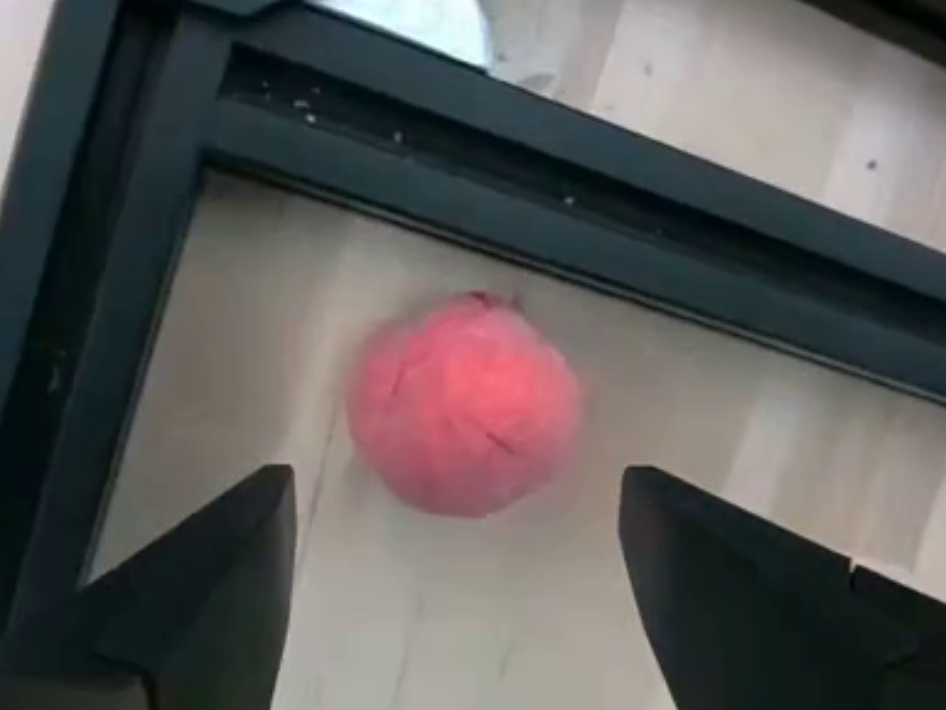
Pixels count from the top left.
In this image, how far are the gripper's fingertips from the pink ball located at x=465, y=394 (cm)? 1.5 cm.
